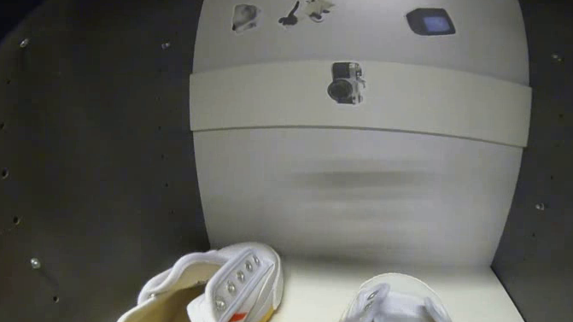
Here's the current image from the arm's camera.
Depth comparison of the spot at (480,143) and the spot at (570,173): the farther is the spot at (480,143).
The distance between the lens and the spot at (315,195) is 271 mm.
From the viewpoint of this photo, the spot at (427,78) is 220 mm away.
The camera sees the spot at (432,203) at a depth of 238 mm.
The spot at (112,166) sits 190 mm from the camera.
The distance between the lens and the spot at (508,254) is 199 mm.
